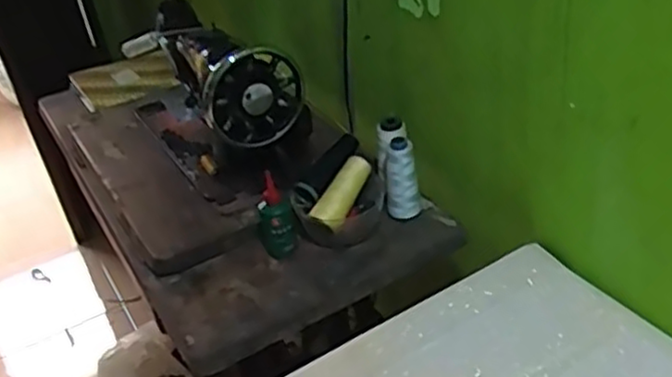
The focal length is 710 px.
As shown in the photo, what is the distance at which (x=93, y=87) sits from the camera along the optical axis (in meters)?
1.40

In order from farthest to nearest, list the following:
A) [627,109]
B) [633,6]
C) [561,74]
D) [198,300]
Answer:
1. [198,300]
2. [561,74]
3. [627,109]
4. [633,6]

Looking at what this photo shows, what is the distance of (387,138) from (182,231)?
32.5cm

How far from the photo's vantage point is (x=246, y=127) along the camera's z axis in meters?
0.94

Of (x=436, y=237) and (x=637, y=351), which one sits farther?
(x=436, y=237)

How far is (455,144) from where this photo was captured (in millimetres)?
997

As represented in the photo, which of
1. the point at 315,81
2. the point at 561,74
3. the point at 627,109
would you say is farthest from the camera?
the point at 315,81

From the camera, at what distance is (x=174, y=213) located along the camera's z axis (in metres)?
1.03

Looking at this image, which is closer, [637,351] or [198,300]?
[637,351]

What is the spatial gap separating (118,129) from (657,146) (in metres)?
0.90

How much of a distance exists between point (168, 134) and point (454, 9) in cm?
56.5

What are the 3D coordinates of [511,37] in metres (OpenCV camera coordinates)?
(0.201, -0.174, 0.811)

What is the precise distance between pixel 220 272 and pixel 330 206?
0.17 m

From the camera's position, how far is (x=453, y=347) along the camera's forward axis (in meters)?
0.75

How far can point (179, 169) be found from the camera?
3.571ft

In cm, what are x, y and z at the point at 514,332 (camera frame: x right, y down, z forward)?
(19.2, 15.5, 75.9)

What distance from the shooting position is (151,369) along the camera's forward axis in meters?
1.68

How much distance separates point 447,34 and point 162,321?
509mm

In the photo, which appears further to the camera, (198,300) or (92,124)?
(92,124)

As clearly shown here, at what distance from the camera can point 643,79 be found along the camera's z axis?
64.0cm

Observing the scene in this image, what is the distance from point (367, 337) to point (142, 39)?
630 mm

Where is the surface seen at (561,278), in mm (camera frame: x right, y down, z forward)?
(259, 104, 809)

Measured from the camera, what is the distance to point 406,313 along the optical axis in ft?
2.62
